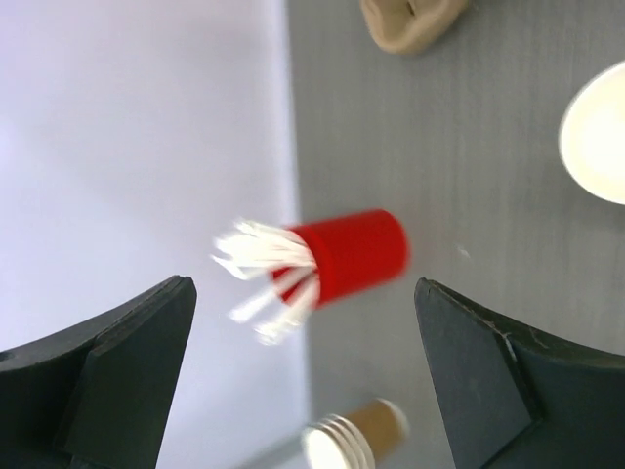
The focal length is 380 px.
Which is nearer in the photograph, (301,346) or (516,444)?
(516,444)

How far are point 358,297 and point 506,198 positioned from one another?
0.922 ft

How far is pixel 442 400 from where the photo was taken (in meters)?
0.120

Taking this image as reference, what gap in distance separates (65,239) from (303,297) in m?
0.344

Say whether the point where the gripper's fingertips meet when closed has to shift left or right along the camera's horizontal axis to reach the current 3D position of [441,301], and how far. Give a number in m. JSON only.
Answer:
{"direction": "right", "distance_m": 0.044}

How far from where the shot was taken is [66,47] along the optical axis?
0.488 m

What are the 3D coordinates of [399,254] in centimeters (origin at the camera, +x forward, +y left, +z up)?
(49.4, -11.1, -2.3)

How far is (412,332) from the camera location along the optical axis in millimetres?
527

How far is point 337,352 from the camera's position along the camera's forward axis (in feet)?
2.219

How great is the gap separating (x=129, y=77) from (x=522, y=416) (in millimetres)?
606

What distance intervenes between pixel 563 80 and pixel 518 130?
5.4cm

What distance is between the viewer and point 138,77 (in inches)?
21.27

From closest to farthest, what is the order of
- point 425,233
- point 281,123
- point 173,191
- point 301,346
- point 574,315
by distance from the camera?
1. point 574,315
2. point 425,233
3. point 173,191
4. point 281,123
5. point 301,346

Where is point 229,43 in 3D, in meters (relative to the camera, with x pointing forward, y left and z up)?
(0.607, 0.134, 0.308)

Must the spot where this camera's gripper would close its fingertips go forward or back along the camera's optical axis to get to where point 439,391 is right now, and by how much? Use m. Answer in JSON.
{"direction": "back", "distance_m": 0.026}

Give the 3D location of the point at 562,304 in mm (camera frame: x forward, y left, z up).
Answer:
(364, -239, -65)

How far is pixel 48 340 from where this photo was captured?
8.4 centimetres

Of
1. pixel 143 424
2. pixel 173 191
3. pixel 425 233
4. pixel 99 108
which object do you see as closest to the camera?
pixel 143 424

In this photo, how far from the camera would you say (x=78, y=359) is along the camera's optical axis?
0.074 metres

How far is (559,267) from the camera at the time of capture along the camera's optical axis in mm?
361

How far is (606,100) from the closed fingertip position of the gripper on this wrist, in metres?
0.230

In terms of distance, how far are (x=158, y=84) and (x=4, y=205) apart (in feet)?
0.847

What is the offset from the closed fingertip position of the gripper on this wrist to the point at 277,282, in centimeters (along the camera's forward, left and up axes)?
(35.2, 4.3, -4.2)

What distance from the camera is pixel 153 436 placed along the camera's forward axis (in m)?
0.109

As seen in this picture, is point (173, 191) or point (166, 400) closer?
point (166, 400)

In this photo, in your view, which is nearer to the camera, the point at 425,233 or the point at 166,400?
the point at 166,400

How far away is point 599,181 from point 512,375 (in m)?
0.230
